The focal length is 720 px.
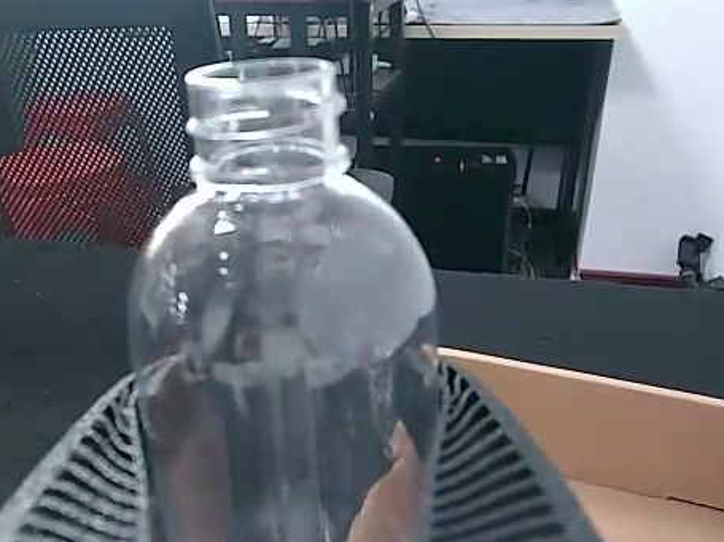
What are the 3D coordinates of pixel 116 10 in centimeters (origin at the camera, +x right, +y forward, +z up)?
(-18.2, 52.6, 19.4)

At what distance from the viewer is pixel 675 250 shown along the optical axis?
66.91 inches

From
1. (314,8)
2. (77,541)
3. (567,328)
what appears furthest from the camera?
(314,8)

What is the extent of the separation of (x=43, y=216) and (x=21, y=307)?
22.1cm

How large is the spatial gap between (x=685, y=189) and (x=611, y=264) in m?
0.24

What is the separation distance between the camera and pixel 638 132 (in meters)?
1.63

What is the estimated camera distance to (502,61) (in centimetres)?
158.9

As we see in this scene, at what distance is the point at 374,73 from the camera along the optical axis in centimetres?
133.5

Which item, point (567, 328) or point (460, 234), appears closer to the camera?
point (567, 328)

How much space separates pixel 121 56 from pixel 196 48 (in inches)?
2.41

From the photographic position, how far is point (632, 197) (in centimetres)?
169.6

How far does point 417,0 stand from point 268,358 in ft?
5.36

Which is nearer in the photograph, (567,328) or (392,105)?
(567,328)

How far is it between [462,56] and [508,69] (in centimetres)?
10.6

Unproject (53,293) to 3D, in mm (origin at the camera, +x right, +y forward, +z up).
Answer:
(-189, 438, -14)

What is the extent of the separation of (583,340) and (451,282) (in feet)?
0.28

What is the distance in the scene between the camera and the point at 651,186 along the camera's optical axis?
1671 millimetres

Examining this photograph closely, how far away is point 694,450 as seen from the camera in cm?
27.6

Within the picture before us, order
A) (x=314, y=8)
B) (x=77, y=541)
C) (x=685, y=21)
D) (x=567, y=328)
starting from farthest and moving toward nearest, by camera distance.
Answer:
(x=685, y=21), (x=314, y=8), (x=567, y=328), (x=77, y=541)

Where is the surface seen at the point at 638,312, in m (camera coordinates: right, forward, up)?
(0.148, 0.396, -0.022)

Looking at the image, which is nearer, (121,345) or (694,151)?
(121,345)

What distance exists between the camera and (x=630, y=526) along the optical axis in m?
0.28

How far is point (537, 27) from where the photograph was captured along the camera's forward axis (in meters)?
1.39
